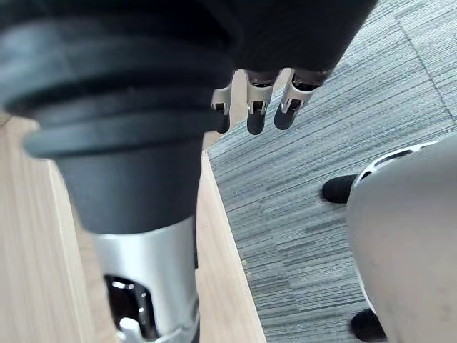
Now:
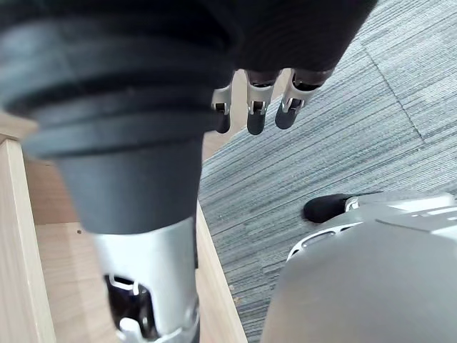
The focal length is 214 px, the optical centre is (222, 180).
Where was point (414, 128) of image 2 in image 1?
[445, 109]
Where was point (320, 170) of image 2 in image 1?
[343, 149]
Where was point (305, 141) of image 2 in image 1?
[328, 118]
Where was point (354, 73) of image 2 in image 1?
[386, 48]
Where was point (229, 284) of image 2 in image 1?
[242, 259]
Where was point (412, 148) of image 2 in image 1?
[442, 129]
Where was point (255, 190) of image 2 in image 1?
[273, 168]
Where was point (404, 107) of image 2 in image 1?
[436, 86]
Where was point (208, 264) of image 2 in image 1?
[222, 238]
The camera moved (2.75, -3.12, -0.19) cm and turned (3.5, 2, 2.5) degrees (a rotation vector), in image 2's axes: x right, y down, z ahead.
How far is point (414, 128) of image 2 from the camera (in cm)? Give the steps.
In image 1: (445, 109)
Lens distortion: too large to triangulate
Depth by eye ≈ 48.4 cm
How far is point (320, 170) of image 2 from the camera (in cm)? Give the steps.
In image 1: (343, 149)
Lens distortion: small
Corrected for the turn = (343, 149) rotated by (-3.5, -2, -2.5) degrees = (331, 158)
Disparity in y = 158 − 170 = -12 px
Pixels from centre = 158 − 180 = -22 px
Depth = (focal length × move down − pixels from centre × move ahead) ÷ disparity = (214 × (-3.12) − (-22) × (-0.19)) ÷ (-12) = (-667.68 − 4.18) ÷ (-12) = -671.86 ÷ (-12) = 56.0 cm
